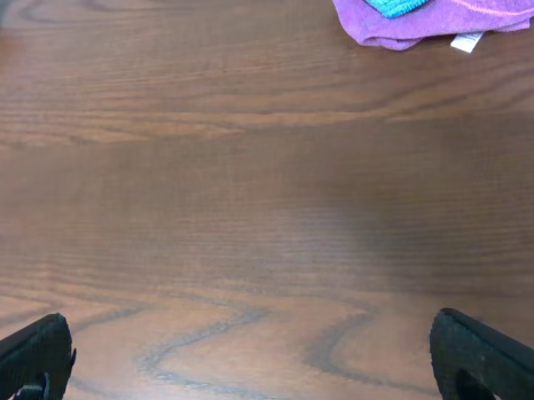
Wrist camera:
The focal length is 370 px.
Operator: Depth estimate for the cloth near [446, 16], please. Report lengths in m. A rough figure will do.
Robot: About 0.34 m.
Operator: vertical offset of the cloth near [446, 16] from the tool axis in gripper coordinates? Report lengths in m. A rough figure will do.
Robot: 0.09 m up.
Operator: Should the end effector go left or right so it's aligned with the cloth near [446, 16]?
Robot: Right.
